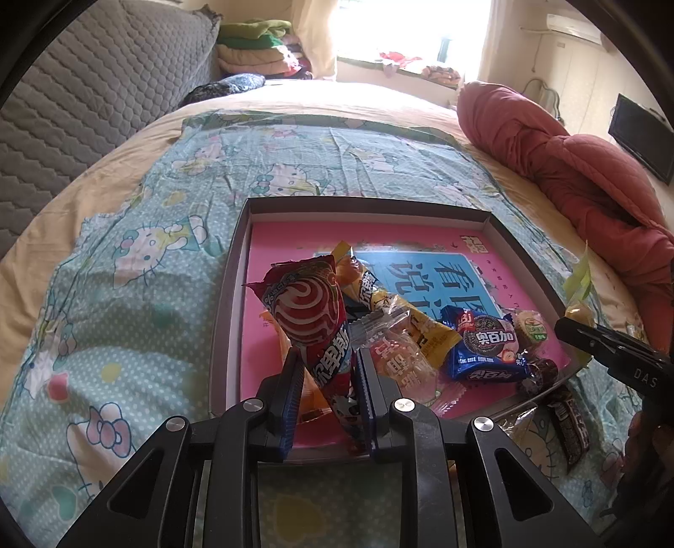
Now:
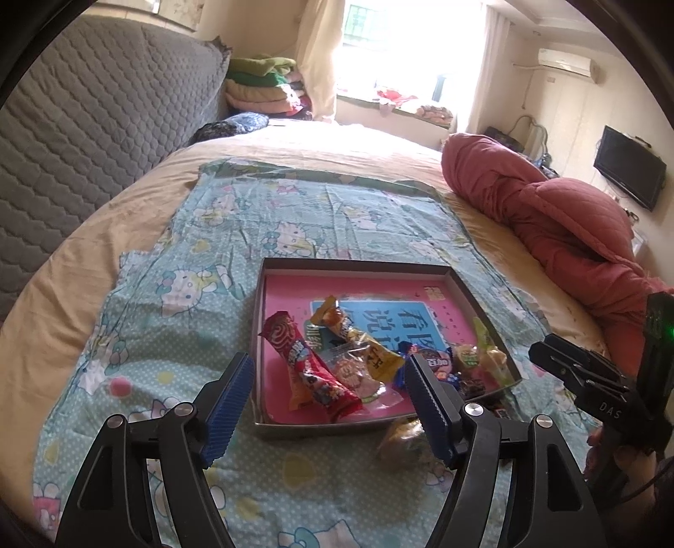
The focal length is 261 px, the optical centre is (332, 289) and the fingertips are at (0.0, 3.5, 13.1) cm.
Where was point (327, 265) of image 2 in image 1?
[334, 204]
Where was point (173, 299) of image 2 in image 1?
[129, 263]
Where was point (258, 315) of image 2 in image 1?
[236, 275]
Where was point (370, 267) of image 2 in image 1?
[391, 207]
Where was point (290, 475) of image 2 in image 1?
[286, 524]
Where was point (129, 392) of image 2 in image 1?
[67, 394]
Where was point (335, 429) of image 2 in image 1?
[357, 456]
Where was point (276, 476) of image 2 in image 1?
[263, 525]
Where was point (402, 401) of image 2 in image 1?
[462, 395]
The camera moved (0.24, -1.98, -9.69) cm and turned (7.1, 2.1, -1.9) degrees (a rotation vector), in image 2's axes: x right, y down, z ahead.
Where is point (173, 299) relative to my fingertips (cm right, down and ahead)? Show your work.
Same point in image 1: (129, 263)
Lens distortion: too large to triangulate
Depth by eye ≈ 27.3 cm
Right of the camera ≈ -19.1 cm
Down from the camera ≈ 1.3 cm
From the fingertips = (right, down, depth) - fingertips = (-19.1, 1.3, 27.3) - (0.0, 3.5, 13.1) = (-19.1, -2.2, 14.2) cm
Between the fingers? no
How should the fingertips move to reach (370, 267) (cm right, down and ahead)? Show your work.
Same point in image 1: (391, 207)
Lens distortion: too large to triangulate
Depth by eye ≈ 37.3 cm
Right of the camera = (x - centre x) × depth / focal length = (370 - 332) × 37.3 / 261 = 5.4 cm
Down from the camera = (y - centre y) × depth / focal length = (267 - 289) × 37.3 / 261 = -3.1 cm
From the fingertips = (right, down, depth) - fingertips = (5.4, -3.1, 37.3) - (0.0, 3.5, 13.1) = (5.4, -6.6, 24.2) cm
Between the fingers? no
